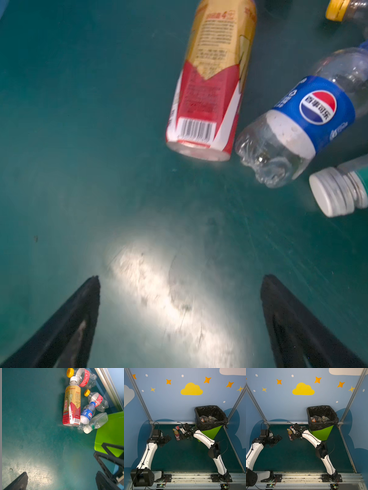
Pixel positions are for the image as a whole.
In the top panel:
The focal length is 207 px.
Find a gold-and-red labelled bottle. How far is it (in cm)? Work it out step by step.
Pixel: (212, 80)
Opposite edges: (181, 71), (244, 82)
Size in the image = sqrt((244 - 181)^2 + (82 - 71)^2) = 64 px
Real size: about 5.9 cm
Distance from the camera = focal length * real size / size in the image = 207 * 5.9 / 64 = 19.1 cm
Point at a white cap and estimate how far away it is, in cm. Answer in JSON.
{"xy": [332, 193], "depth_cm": 18.3}
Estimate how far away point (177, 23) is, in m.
0.267
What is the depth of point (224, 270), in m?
0.231
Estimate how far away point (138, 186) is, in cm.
26.4
